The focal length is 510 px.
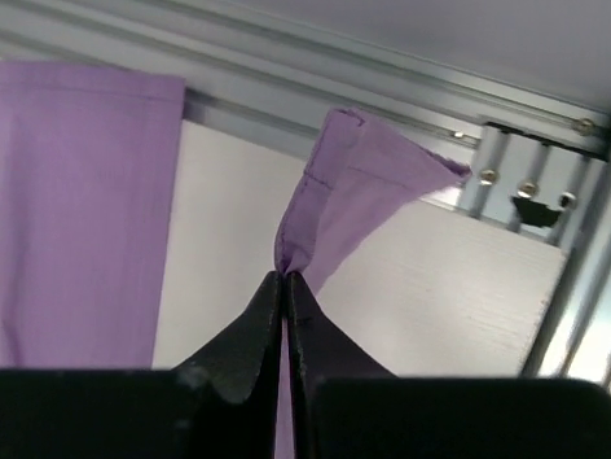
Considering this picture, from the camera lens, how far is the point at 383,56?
391mm

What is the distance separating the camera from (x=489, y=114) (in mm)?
381

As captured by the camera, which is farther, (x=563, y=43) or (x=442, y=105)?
(x=442, y=105)

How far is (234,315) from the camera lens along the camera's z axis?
399 millimetres

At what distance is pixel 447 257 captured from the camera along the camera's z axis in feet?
1.215

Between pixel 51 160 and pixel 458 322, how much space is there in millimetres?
348

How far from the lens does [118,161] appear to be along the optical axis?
40.1 centimetres

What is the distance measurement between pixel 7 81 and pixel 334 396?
46.6 centimetres

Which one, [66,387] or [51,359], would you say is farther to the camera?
[51,359]

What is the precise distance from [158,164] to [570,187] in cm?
31.0

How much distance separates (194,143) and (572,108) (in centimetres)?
28.5

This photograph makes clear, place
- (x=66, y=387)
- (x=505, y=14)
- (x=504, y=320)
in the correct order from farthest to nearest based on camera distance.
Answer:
1. (x=504, y=320)
2. (x=505, y=14)
3. (x=66, y=387)

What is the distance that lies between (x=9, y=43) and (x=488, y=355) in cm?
46.5

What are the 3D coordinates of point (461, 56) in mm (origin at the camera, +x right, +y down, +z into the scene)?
(112, -124, 365)

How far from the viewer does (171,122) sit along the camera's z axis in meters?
0.390

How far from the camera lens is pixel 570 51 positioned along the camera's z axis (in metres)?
0.297

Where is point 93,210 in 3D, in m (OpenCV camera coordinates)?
(-0.173, -0.015, 0.409)

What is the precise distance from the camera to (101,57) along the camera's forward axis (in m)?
0.415

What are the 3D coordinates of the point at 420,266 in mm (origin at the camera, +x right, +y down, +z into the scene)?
(84, 27, 374)

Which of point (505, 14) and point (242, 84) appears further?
point (242, 84)

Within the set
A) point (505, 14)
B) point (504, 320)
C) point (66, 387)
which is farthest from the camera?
point (504, 320)

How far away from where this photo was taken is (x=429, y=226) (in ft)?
1.216

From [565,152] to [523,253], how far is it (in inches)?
3.17
